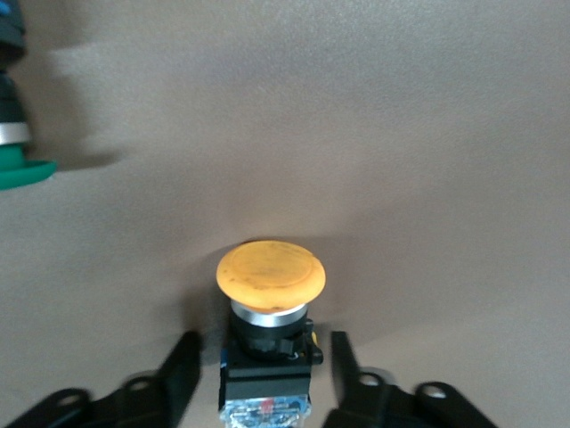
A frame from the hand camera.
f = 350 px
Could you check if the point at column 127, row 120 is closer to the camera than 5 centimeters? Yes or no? No
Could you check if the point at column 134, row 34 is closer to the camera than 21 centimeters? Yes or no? Yes
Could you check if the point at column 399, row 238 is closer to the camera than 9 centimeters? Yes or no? No
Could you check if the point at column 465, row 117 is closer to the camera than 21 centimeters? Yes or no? Yes
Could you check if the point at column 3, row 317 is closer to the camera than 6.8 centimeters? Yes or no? No
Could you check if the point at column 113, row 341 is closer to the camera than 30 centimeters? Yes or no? Yes
